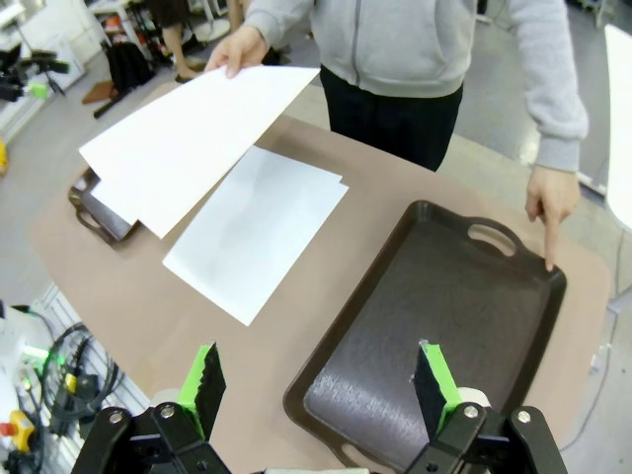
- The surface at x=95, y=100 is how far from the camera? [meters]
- around 2.656 meters
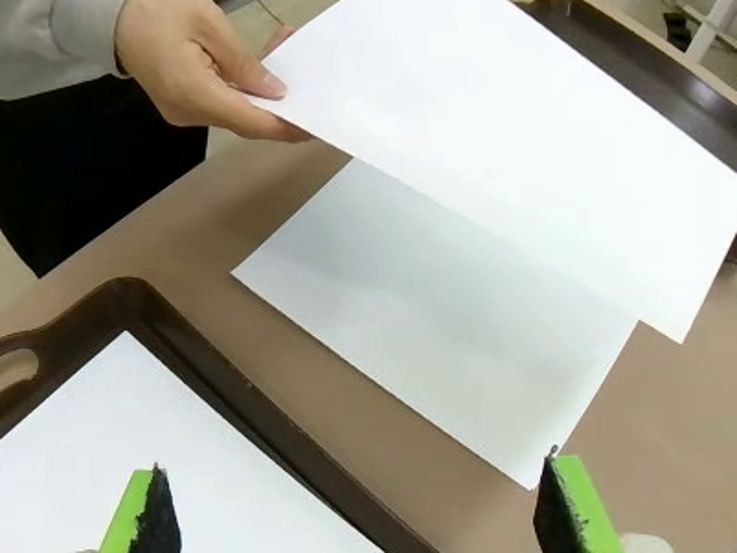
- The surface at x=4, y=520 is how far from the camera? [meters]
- around 0.390 meters
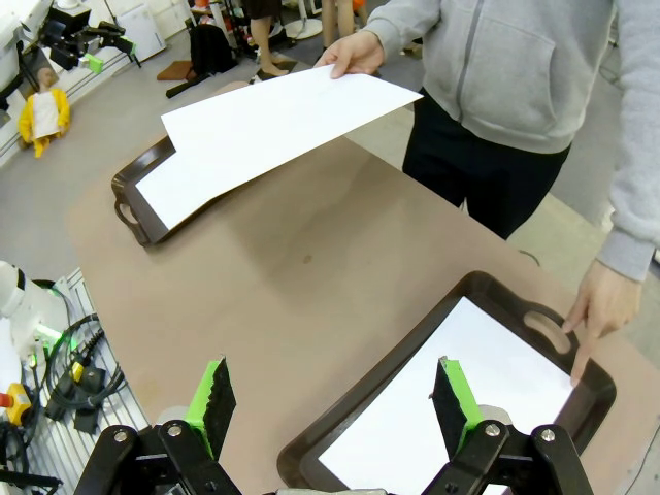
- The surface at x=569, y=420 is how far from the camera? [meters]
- around 0.387 meters
